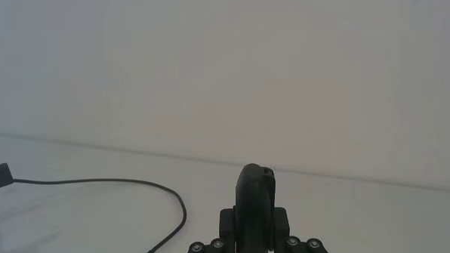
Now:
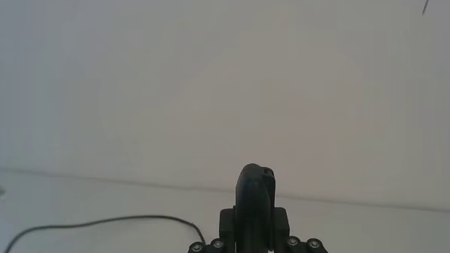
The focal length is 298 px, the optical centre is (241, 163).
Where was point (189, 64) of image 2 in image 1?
[181, 20]
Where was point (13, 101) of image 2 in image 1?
out of view
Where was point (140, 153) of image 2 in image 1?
[122, 117]
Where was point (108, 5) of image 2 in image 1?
out of view
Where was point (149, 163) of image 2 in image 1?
[132, 128]
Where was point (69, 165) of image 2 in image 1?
[44, 125]
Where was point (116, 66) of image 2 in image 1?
[100, 17]
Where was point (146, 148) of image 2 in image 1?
[129, 111]
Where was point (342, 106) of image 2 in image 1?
[341, 77]
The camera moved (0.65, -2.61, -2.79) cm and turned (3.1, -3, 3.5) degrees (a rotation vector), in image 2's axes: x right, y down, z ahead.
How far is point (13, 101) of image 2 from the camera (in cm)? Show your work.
Match in image 1: out of view, so can't triangulate
Estimated depth ~ 67.9 cm
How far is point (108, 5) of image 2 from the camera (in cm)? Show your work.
Match in image 1: out of view, so can't triangulate
Estimated depth ~ 53.2 cm
